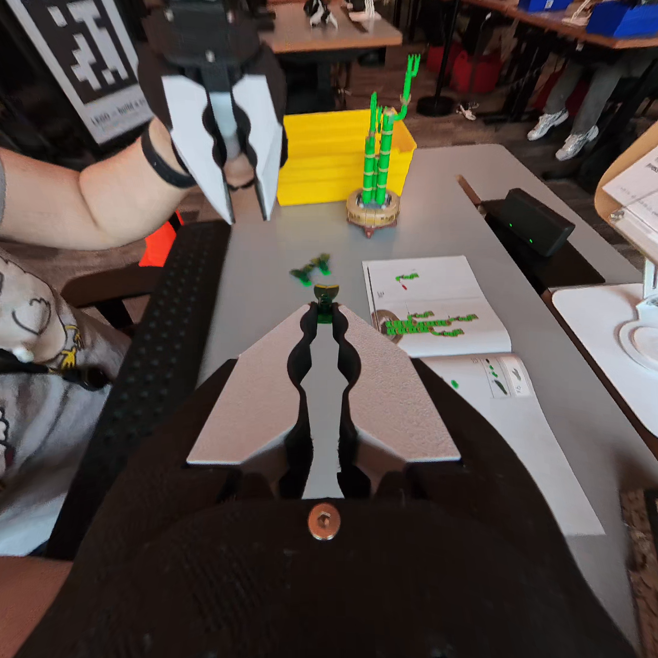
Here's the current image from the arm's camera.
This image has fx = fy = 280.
range to the part-built green bamboo model located at <377, 171> ... 18 in
the grey table located at <270, 249> / the open instruction booklet located at <434, 306> distance ... 12 in
the yellow bin located at <320, 160> distance from lens ... 20 in
measured depth of the open instruction booklet located at <434, 306> ... 16 in
the spot at pixel <440, 418> to the yellow bin located at <320, 160> straight line ... 22 in
the part-built green bamboo model located at <377, 171> distance from the spot at pixel <531, 84> ... 120 in
farther object (the spot at pixel <435, 122> | the grey table located at <270, 249>) ... the spot at pixel <435, 122>
the spot at pixel <531, 84> depth estimate ... 91 in
